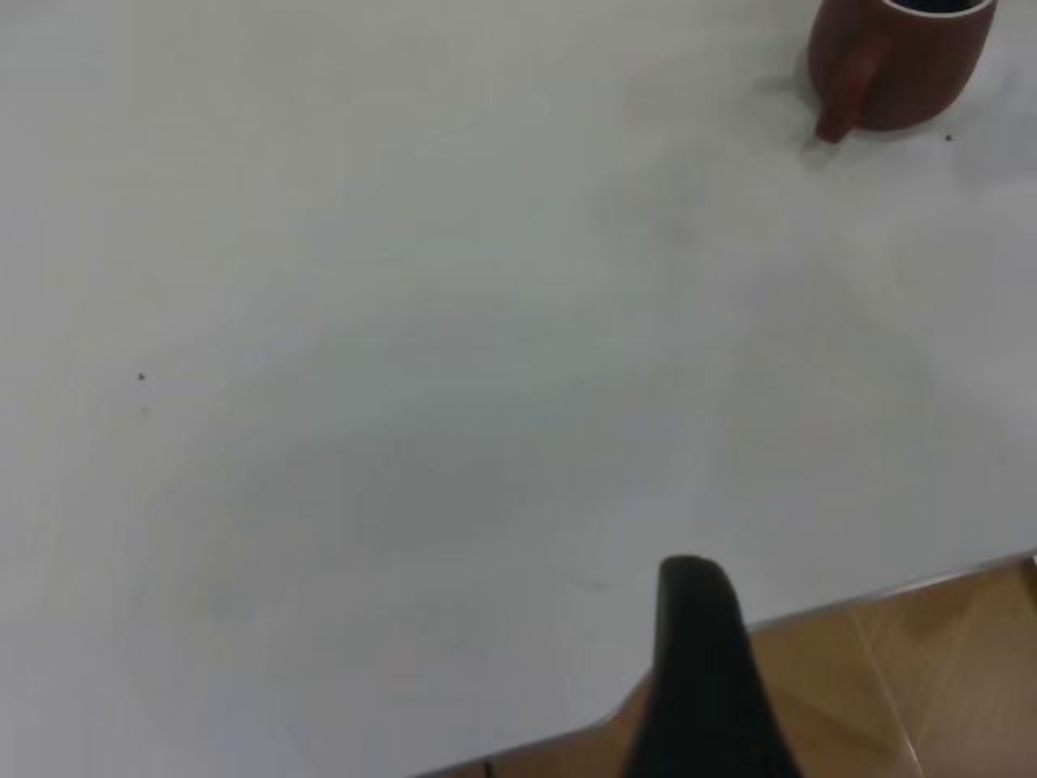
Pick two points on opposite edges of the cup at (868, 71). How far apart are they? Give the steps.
True size: about 9.0 cm
Edge pixels: (809, 71), (972, 71)
Apparent size = 972 - 809 = 163 px
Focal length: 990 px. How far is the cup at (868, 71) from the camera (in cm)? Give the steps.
Distance = focal length * true size / apparent size = 990 * 9.0 / 163 = 54.7 cm
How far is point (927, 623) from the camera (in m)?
1.529
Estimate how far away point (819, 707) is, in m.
1.478
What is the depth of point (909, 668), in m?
1.499
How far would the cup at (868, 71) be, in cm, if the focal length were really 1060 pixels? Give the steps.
Distance = focal length * true size / apparent size = 1060 * 9.0 / 163 = 58.5 cm
